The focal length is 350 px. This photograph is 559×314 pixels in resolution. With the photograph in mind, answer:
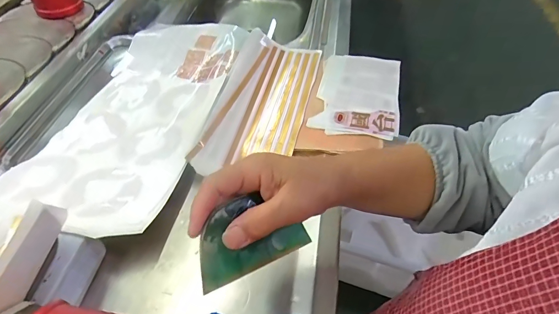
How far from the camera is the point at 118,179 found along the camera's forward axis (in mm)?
440

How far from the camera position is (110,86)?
61.5 cm

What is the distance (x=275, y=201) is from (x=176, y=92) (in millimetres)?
370

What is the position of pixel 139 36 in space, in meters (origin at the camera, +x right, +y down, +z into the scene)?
(-0.271, -0.232, 0.681)

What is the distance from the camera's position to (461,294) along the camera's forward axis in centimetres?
24.8

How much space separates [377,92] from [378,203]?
10.52 inches

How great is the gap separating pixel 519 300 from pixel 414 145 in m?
0.172

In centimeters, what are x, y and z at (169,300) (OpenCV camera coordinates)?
(-11.2, 14.6, 35.9)

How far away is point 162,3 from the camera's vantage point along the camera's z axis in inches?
31.47

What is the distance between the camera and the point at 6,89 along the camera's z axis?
0.551 metres

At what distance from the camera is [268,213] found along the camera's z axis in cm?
26.4

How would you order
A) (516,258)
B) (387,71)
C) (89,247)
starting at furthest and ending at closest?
(387,71), (89,247), (516,258)

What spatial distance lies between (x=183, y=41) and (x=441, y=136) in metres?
0.502

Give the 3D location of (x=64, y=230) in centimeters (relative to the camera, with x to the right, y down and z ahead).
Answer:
(-21.9, 7.5, 36.0)

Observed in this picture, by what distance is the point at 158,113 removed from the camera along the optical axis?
1.772 feet

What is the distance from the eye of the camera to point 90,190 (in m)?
0.428

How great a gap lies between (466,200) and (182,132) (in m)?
0.363

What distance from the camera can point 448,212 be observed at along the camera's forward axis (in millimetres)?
340

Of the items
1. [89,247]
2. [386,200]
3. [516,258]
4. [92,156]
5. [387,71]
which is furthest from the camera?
[387,71]

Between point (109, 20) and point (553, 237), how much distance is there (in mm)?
767

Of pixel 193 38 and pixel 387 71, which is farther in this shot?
pixel 193 38

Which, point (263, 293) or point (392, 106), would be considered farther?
point (392, 106)

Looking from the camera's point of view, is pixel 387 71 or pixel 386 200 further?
pixel 387 71
